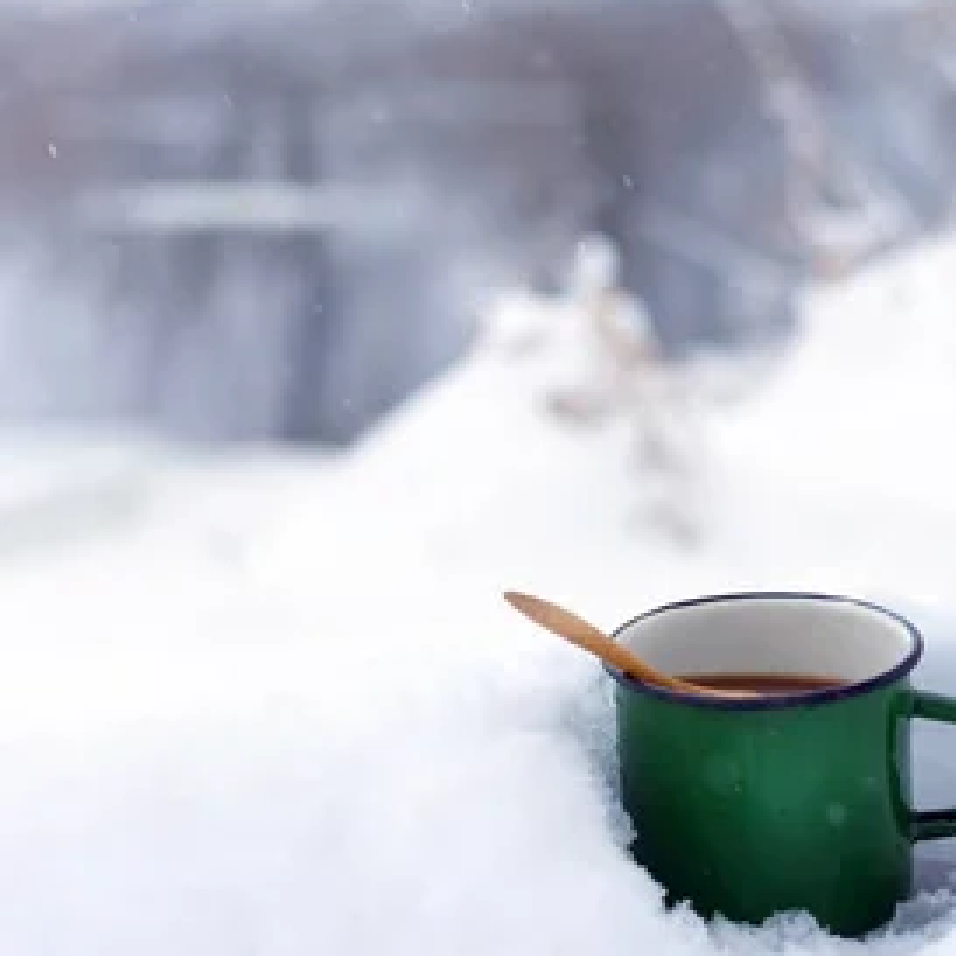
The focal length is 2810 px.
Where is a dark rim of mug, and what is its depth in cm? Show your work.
Pixel: (789, 695)
Endpoints: (604, 663), (922, 649)
Size in the image = sqrt((922 - 604)**2 + (663 - 649)**2) = 318 px
Actual size ~ 8.1 cm
Distance from the camera = focal length * actual size / size in the image = 2810 * 8.1 / 318 = 71.6 cm
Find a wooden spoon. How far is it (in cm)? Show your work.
Pixel: (607, 646)
Endpoints: (506, 597), (751, 695)
Size in the image = sqrt((751 - 506)**2 + (695 - 597)**2) = 264 px
Actual size ~ 7.0 cm
Distance from the camera = focal length * actual size / size in the image = 2810 * 7.0 / 264 = 74.5 cm
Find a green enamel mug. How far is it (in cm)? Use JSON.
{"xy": [786, 758], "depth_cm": 71.7}
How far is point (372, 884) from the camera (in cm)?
71.4
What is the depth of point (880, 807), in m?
0.732
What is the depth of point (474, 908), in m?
0.706
